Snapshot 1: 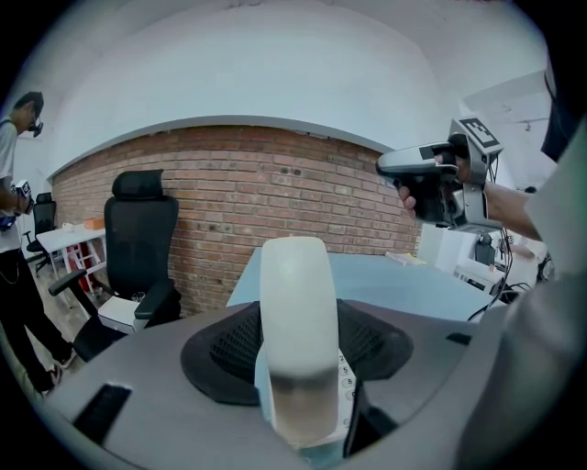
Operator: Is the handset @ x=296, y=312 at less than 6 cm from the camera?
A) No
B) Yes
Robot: A
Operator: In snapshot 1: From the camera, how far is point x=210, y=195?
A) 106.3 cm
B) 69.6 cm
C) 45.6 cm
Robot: B
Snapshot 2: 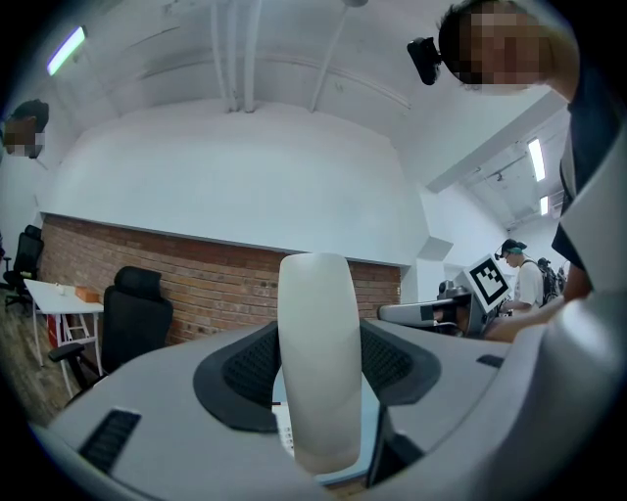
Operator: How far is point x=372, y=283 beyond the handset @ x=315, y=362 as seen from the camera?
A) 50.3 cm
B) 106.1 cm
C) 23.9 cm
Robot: B
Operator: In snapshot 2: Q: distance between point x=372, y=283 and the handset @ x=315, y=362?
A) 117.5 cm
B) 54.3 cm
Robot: A
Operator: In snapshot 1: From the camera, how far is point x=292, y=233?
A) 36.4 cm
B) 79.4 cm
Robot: B
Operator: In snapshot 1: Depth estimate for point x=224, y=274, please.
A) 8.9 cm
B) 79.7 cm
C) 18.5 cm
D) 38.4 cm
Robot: B
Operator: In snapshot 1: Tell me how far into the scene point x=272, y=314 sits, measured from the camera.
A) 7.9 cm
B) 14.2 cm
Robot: A
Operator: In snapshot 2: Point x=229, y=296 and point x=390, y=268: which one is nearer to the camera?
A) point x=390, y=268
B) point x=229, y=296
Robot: B
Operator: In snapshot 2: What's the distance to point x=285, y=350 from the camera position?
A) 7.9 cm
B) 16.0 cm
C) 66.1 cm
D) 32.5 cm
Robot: A
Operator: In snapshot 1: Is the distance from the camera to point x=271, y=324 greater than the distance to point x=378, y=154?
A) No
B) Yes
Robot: A
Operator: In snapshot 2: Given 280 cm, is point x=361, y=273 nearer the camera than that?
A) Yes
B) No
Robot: A
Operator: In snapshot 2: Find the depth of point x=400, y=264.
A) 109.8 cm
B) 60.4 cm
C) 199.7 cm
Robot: A
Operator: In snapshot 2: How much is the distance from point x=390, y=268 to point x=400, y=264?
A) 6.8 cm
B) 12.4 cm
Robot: B
